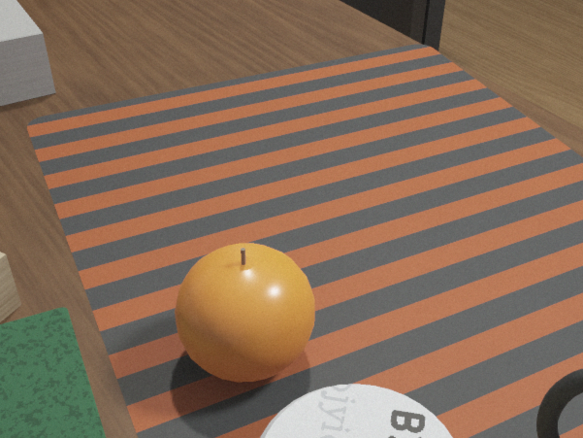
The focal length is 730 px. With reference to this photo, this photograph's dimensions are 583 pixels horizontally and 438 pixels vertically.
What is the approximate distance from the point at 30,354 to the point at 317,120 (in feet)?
1.11

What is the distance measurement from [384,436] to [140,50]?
1.969ft

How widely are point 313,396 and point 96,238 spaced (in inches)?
11.99

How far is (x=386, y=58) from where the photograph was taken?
75.4 cm

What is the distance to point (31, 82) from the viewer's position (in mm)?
669

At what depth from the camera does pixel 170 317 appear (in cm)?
46.4

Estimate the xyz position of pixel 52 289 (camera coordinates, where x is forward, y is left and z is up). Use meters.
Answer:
(0.484, 0.154, -0.046)

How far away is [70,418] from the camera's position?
0.37 m

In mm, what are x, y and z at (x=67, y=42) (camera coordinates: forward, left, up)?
(773, 232, 183)

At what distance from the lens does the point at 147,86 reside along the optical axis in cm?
70.0

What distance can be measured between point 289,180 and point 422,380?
0.22 meters

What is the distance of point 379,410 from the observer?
256 millimetres

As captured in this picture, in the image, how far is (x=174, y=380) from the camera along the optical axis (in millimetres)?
425

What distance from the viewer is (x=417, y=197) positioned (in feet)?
1.85

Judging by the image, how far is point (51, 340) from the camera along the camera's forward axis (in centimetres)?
41.4

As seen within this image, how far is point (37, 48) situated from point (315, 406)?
0.51 meters

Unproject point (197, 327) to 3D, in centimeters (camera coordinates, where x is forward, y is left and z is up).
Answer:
(38.7, 4.9, -5.7)
